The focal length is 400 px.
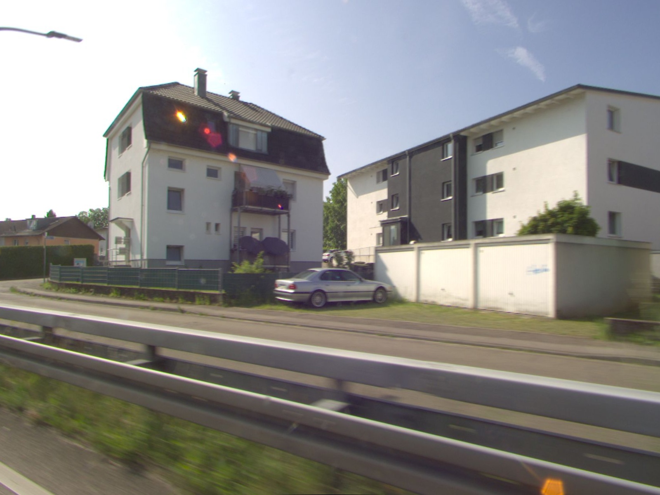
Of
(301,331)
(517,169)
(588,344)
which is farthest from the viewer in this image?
(517,169)

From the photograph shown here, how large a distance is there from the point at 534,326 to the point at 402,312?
4.17m

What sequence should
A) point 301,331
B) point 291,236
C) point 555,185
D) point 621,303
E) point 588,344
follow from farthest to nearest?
point 291,236, point 555,185, point 621,303, point 301,331, point 588,344

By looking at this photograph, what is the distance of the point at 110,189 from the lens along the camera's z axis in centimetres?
2936

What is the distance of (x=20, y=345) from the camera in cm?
415

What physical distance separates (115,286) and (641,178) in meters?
29.4

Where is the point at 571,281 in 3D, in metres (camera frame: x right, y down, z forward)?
(7.32, 0.99, 12.29)

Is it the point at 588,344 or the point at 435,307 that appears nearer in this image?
the point at 588,344

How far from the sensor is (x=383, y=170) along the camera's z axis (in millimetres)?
36676

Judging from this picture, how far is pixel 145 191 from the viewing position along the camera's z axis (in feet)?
73.1

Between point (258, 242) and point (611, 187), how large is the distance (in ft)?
64.8

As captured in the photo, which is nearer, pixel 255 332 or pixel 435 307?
pixel 255 332

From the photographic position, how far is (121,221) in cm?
2491

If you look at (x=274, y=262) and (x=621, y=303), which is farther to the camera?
(x=274, y=262)

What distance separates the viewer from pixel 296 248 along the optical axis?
27729 mm

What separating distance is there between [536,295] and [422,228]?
18.4 m

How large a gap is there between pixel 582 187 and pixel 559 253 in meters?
11.9

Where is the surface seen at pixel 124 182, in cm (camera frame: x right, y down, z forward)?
(-1345, -410, 2642)

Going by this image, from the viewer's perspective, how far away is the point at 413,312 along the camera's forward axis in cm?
1371

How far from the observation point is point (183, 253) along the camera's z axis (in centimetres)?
2311

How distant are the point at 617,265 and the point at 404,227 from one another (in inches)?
740

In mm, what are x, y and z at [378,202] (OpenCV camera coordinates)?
(4445, -3998, 37543)

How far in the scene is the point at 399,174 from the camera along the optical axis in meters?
33.2
